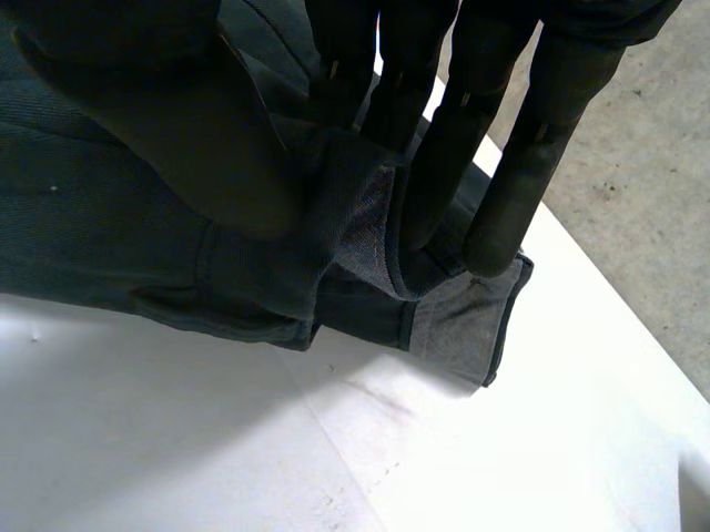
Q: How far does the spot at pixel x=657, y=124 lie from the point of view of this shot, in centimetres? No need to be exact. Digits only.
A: 51
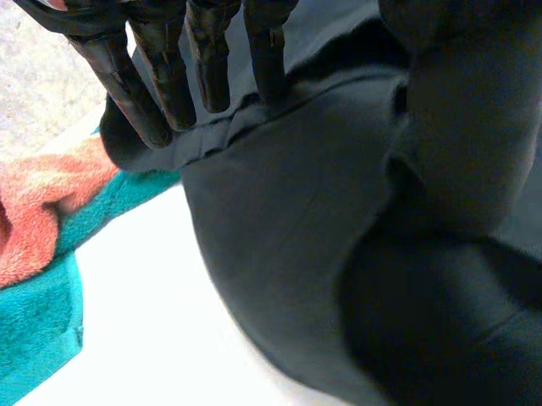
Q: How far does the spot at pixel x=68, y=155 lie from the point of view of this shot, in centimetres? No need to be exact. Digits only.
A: 32
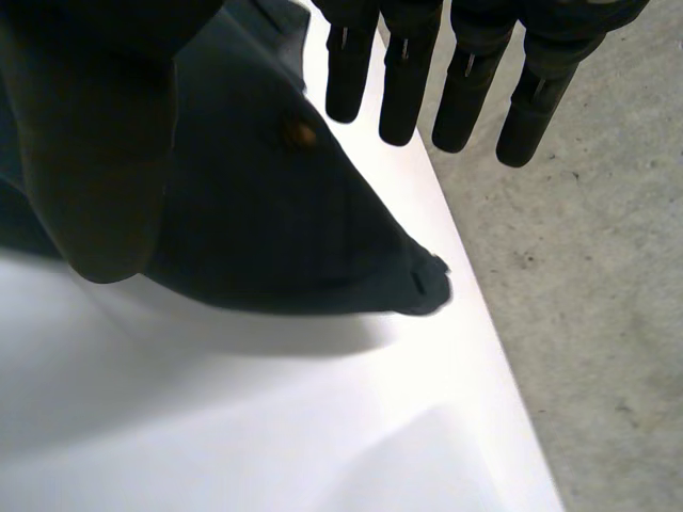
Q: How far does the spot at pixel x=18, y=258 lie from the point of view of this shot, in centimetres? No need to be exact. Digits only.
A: 17
